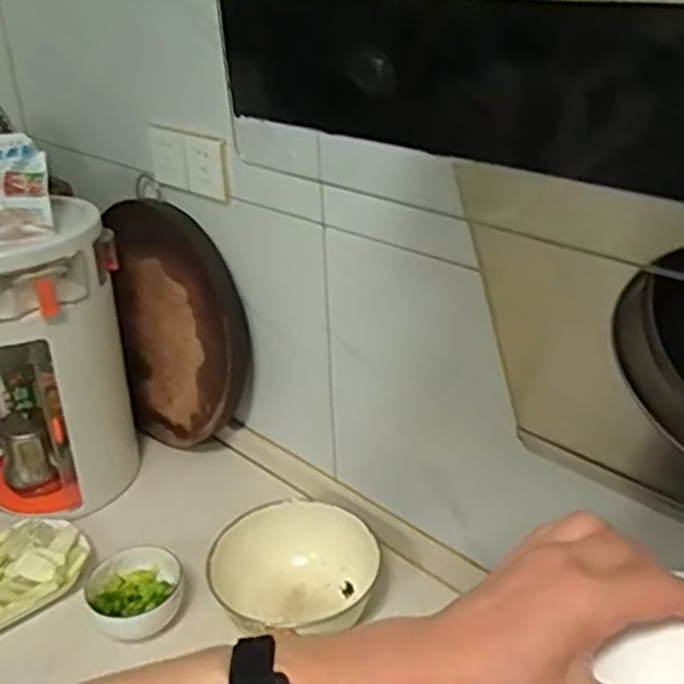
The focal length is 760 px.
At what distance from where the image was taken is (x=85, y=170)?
1.41 meters

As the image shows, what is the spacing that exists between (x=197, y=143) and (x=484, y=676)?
0.85m

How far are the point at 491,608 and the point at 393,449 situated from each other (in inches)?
24.49

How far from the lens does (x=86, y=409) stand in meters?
1.07

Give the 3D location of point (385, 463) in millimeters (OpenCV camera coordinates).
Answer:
(57, 161, 1026)

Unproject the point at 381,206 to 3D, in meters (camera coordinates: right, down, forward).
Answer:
(0.045, -0.157, 0.865)

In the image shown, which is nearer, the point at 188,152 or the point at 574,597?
the point at 574,597

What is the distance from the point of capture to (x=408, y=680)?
364 mm

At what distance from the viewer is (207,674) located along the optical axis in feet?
1.16

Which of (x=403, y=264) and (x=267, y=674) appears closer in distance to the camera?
(x=267, y=674)

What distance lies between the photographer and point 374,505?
1.04 m

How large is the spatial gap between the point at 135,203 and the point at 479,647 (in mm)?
918

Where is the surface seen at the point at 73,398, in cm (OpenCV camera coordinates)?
(-37.1, 7.6, 104.7)

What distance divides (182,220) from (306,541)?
0.48 m

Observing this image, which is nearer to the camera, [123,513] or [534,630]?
[534,630]

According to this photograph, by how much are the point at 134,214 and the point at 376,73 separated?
0.91m

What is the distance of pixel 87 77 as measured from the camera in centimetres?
146.7

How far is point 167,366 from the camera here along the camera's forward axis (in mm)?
1178

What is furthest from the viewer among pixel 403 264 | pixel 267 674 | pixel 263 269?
pixel 263 269

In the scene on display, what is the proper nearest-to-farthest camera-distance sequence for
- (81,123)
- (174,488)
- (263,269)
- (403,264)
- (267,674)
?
1. (267,674)
2. (403,264)
3. (263,269)
4. (174,488)
5. (81,123)

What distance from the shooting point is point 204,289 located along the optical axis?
1.07 metres

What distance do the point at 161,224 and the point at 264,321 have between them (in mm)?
221

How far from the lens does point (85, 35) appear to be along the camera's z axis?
140.8cm
